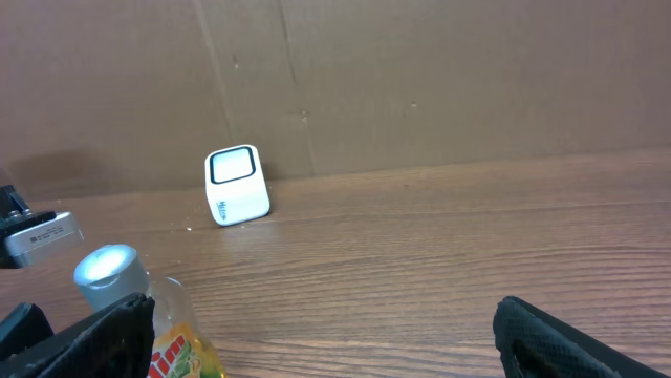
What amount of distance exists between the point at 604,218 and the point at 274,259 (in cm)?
40.6

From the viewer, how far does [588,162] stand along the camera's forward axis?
0.54 meters

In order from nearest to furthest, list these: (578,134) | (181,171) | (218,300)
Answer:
1. (218,300)
2. (578,134)
3. (181,171)

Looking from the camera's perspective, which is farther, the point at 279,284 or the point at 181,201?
the point at 181,201

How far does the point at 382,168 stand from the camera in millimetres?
638

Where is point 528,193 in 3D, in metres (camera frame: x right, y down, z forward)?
(0.279, 0.009, 0.479)

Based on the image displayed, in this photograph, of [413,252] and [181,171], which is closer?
[413,252]

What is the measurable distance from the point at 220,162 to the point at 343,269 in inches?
11.54

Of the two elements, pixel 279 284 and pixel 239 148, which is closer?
pixel 279 284

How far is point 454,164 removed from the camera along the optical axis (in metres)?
0.61

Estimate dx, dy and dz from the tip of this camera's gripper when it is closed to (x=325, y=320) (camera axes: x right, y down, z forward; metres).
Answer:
(-0.007, 0.095, 0.238)

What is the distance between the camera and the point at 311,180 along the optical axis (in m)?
0.65

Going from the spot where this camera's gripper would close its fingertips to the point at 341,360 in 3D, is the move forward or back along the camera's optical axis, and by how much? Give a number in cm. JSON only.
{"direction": "forward", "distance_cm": 19.5}

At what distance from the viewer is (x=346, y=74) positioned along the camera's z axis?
57.1 cm

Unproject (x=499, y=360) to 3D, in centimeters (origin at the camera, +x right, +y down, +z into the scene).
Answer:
(13.2, 13.7, 26.6)

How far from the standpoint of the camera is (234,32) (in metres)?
0.57

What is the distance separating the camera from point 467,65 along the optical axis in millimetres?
535

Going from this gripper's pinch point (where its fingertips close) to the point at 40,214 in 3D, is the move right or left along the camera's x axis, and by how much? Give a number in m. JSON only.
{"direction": "left", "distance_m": 0.203}

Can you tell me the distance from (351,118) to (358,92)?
0.150 feet

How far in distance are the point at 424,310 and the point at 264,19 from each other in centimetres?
49.4

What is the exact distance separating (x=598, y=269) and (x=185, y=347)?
0.38 meters

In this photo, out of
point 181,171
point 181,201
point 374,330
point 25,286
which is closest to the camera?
point 374,330

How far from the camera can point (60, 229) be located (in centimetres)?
24.0

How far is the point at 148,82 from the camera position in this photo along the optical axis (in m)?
0.64

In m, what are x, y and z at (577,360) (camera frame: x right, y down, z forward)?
(0.047, 0.033, 0.065)

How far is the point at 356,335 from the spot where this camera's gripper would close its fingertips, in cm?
23.9

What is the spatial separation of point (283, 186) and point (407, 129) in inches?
9.84
